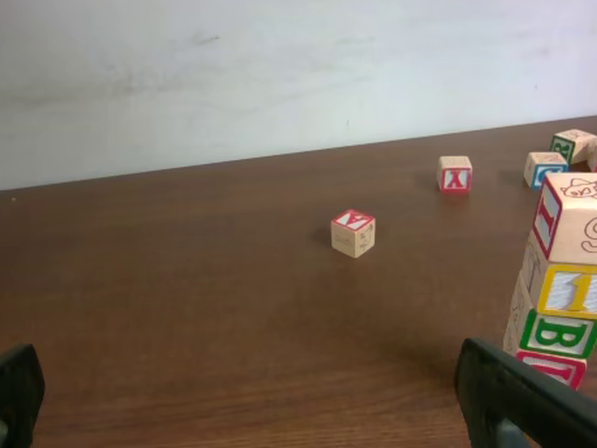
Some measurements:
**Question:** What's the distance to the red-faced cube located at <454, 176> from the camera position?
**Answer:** 18.3 inches

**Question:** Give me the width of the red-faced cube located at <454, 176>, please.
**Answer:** 1.4 inches

